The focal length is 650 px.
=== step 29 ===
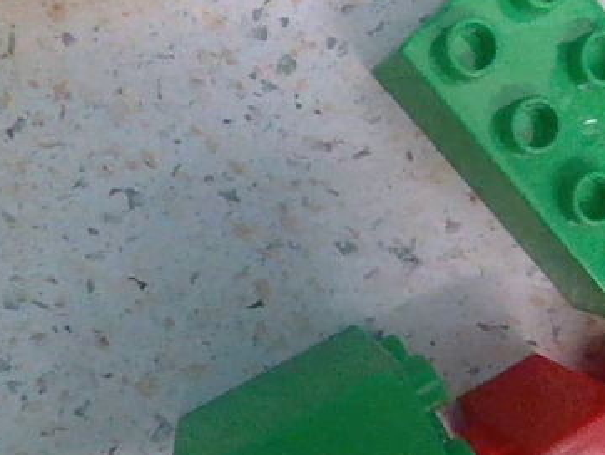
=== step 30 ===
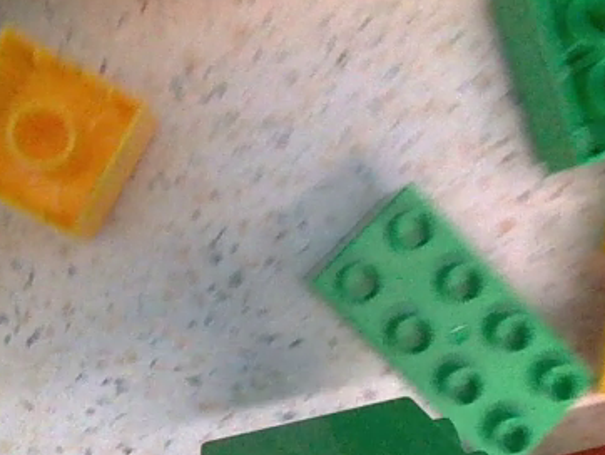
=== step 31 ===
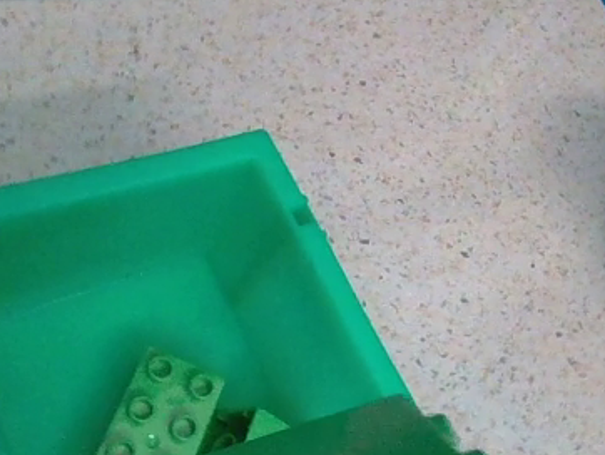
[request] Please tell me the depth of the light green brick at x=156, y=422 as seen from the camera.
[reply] Approx. 22.4 cm
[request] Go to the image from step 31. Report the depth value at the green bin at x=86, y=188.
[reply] Approx. 19.5 cm
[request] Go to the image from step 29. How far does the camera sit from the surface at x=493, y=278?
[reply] Approx. 12.8 cm
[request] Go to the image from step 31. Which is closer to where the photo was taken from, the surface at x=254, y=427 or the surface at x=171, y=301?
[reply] The surface at x=254, y=427
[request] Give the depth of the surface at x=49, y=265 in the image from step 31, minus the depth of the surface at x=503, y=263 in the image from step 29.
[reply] 9.2 cm
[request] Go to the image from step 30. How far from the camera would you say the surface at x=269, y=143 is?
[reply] Approx. 16.0 cm
